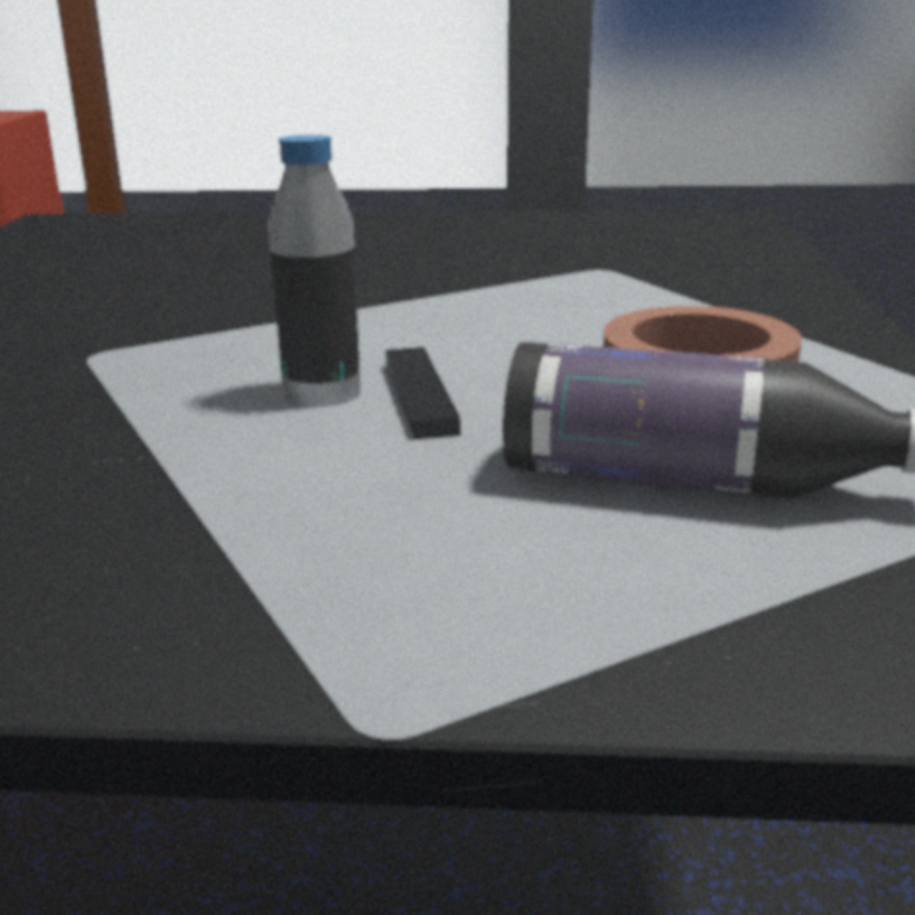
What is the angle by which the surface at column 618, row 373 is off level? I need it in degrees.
31
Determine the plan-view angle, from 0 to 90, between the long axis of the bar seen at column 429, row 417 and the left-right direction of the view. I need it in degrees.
79
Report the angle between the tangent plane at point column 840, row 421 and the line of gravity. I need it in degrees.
32
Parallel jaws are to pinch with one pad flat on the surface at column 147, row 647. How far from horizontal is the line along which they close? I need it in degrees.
90
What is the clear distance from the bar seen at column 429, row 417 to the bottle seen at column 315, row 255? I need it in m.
0.021
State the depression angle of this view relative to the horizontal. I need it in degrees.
24
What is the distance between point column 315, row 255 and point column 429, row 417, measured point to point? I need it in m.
0.113
